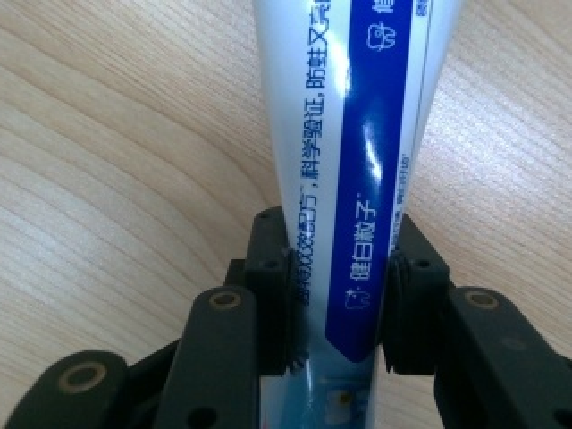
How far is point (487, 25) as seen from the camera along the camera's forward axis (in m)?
0.121

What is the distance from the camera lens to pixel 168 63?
130mm

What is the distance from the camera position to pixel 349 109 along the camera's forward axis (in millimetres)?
67

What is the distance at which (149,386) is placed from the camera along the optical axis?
63 mm

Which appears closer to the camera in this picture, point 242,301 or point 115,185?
point 242,301

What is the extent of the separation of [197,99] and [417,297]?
9.7 cm

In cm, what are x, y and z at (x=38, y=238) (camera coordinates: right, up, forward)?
(-9.1, -0.9, 14.4)

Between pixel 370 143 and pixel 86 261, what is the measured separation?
4.74 inches

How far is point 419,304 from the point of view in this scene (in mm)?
73

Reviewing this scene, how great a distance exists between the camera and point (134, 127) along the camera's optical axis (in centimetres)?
13.4

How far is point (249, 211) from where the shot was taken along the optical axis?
0.447 ft

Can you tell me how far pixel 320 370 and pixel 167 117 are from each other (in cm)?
9.6

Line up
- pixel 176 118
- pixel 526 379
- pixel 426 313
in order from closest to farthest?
pixel 526 379
pixel 426 313
pixel 176 118

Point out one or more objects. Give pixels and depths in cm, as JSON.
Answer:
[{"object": "tube", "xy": [353, 134], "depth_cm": 6.7}]

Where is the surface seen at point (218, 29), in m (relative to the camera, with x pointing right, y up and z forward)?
(-0.022, 0.060, 0.127)

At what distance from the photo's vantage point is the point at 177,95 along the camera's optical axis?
0.131 m

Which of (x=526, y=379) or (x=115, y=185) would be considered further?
(x=115, y=185)

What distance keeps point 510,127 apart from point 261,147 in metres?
0.083
